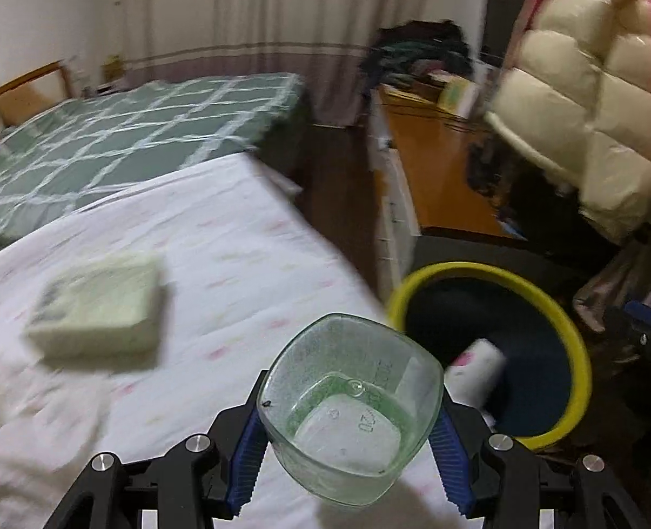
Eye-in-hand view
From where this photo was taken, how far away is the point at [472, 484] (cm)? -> 6 centimetres.
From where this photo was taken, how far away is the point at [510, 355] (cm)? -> 39 centimetres.
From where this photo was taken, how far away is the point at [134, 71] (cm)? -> 238 centimetres.
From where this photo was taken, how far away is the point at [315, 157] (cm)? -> 235 centimetres.
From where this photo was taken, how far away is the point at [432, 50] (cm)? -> 175 centimetres.
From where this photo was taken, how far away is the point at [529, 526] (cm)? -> 4 centimetres.
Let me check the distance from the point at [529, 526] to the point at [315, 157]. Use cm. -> 246 centimetres.
